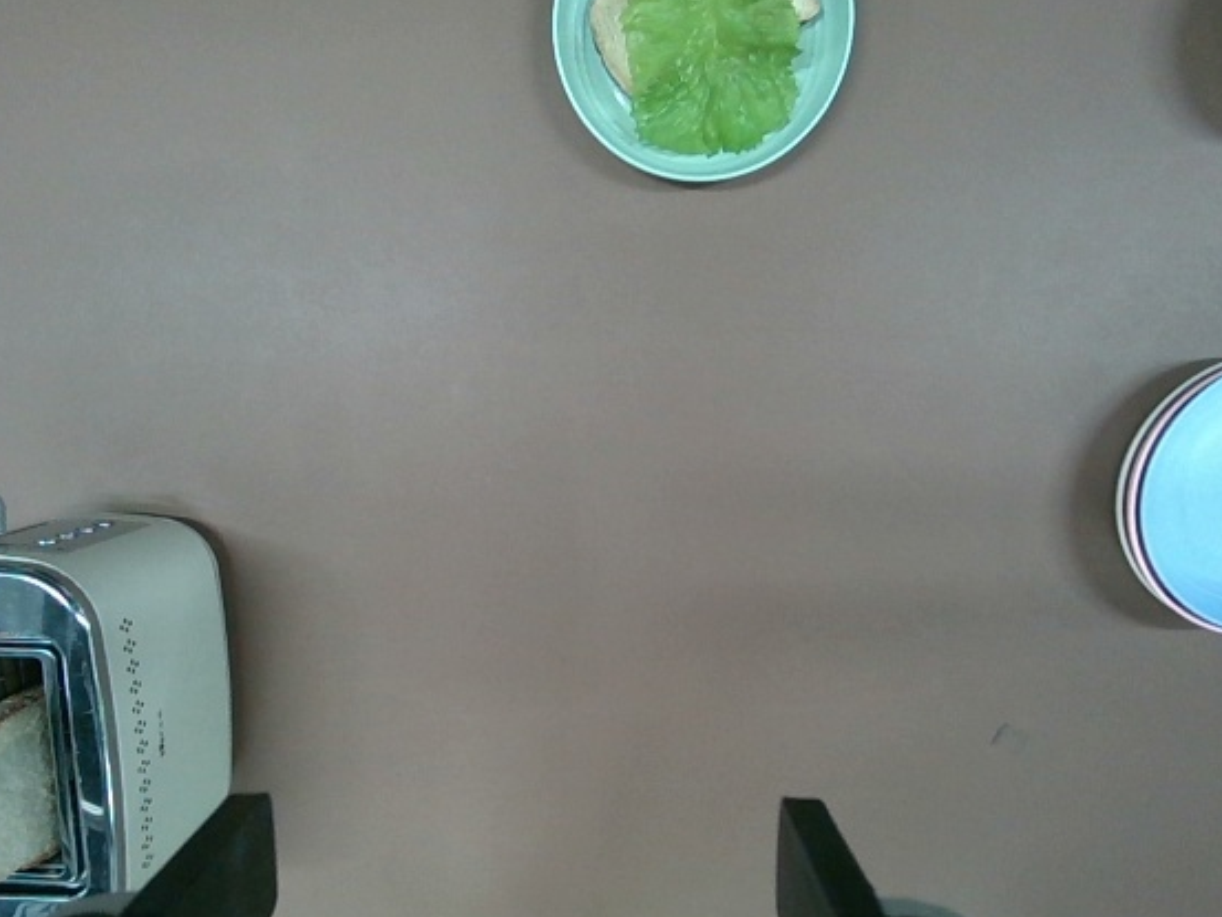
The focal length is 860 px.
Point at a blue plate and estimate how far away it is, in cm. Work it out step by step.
Position in the image: (1218, 498)
Endpoints: (1208, 387), (1208, 622)
Apparent size = 622 - 387 = 235 px
Physical size ≈ 16.6 cm
Depth = focal length * physical size / apparent size = 860 * 16.6 / 235 = 60.7 cm
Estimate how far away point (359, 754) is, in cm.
66.7
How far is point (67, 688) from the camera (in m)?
0.497
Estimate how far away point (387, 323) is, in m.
0.618
